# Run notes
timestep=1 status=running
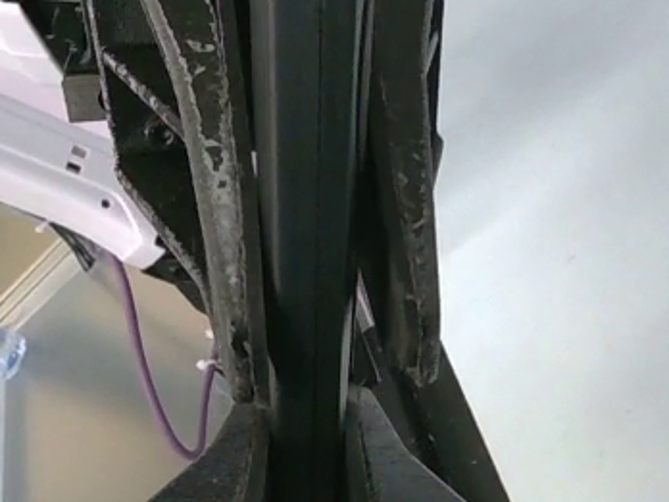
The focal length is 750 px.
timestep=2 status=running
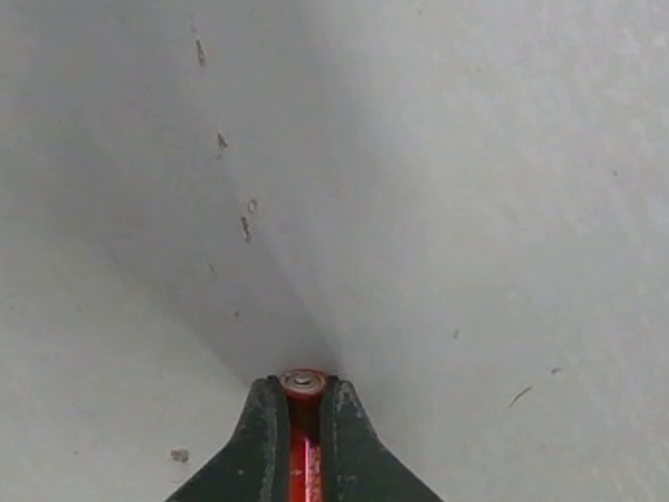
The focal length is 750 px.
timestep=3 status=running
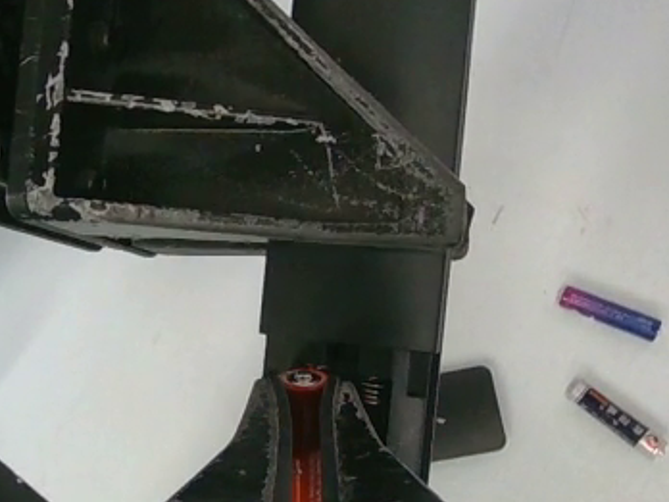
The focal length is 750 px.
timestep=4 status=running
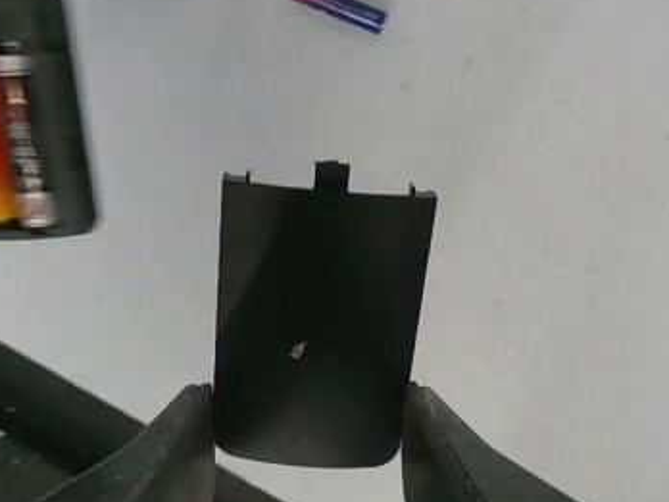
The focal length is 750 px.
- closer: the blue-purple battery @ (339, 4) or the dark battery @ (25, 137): The dark battery.
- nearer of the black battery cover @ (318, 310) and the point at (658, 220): The black battery cover @ (318, 310).
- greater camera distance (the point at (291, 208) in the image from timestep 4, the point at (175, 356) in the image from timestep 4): The point at (175, 356) in the image from timestep 4.
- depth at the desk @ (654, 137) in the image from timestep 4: 34.0 cm.
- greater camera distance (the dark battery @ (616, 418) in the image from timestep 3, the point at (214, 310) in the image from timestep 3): The point at (214, 310) in the image from timestep 3.
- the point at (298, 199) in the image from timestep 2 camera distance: 13.5 cm.
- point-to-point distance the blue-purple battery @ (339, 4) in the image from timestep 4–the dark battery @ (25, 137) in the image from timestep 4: 19.0 cm.
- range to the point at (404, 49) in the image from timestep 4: 34.6 cm.
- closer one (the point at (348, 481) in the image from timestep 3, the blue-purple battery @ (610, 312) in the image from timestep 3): The point at (348, 481) in the image from timestep 3.
